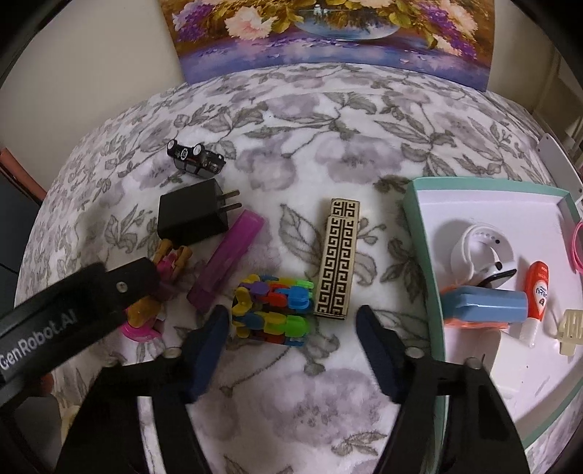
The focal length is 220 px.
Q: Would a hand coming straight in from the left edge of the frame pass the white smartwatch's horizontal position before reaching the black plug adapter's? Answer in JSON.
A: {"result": "no"}
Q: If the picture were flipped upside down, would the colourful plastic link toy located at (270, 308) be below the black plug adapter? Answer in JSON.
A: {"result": "no"}
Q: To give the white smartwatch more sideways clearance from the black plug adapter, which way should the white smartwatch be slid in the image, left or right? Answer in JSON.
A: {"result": "right"}
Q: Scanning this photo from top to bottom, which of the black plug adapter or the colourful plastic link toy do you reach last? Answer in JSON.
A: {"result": "the colourful plastic link toy"}
